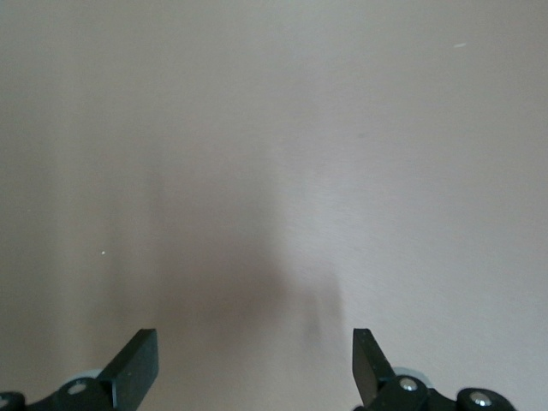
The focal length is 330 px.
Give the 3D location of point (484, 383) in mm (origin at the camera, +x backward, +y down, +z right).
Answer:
(-205, 108, 129)

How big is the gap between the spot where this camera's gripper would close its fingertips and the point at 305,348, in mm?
56

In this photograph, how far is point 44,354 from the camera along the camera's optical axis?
205mm

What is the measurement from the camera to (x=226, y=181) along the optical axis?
21.6cm

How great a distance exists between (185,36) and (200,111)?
0.055m

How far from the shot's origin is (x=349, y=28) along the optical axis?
22.7 cm

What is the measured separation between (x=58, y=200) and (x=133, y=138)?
0.206 ft

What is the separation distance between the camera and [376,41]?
0.226m

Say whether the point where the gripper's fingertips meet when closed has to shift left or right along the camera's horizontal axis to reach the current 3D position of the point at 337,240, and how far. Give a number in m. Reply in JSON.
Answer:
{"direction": "right", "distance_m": 0.049}

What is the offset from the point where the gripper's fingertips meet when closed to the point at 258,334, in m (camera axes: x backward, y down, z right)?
(-0.043, 0.016, -0.001)

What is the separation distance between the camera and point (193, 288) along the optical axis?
8.25 inches

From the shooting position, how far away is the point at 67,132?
0.720 feet

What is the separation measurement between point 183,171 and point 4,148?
0.395 feet

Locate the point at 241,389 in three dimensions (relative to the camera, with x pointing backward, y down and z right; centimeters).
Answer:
(-20.3, 11.1, -2.2)

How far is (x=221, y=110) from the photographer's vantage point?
0.726ft

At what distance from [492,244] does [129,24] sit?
0.284 metres

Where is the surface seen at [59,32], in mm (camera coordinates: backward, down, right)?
(-226, -122, -149)

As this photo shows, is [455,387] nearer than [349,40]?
Yes

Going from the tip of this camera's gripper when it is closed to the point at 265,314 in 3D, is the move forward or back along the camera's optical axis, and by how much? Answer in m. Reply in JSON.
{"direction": "forward", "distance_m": 0.044}

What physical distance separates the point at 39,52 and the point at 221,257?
0.614 ft

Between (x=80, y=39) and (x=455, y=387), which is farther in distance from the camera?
(x=80, y=39)

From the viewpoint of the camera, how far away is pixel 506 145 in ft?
0.719

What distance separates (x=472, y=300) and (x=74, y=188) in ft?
0.873

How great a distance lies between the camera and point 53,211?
0.214 metres
